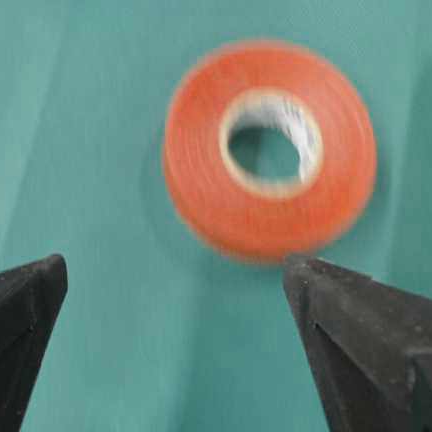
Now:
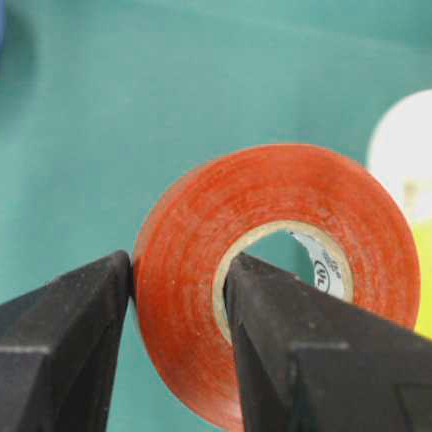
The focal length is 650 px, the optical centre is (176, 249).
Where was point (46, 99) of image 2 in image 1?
out of view
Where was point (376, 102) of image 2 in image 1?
out of view
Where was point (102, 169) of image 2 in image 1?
[234, 21]
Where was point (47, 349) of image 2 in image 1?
on the gripper
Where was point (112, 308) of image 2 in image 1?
on the gripper
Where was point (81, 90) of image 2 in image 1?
out of view
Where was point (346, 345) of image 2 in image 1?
on the gripper
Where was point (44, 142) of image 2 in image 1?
out of view
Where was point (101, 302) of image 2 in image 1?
on the gripper
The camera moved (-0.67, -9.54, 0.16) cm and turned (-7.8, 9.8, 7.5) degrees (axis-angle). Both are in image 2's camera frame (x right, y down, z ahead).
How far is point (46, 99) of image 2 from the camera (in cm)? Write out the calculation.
In image 1: out of view, so can't triangulate
Depth by eye: about 24.2 cm
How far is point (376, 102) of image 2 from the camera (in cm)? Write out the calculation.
In image 1: out of view, so can't triangulate
Depth by eye: about 27.3 cm
